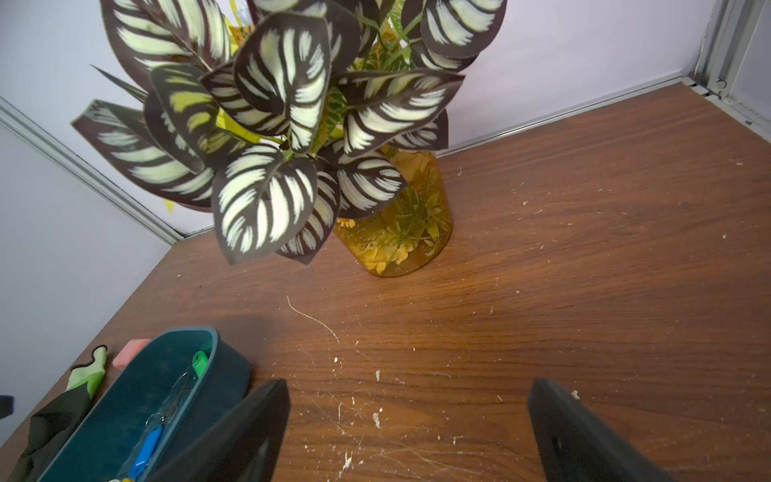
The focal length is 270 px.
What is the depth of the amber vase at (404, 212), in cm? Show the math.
Real span ≈ 14.8 cm
Edge pixels: (366, 268), (437, 166)
Span in pixels = √((437 - 366)² + (268 - 166)²) = 124 px
Depth = focal length × real span / span in pixels = 270 × 14.8 / 124 = 32.2 cm
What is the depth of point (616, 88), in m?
0.402
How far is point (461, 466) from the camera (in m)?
0.199
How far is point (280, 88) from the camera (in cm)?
12.8
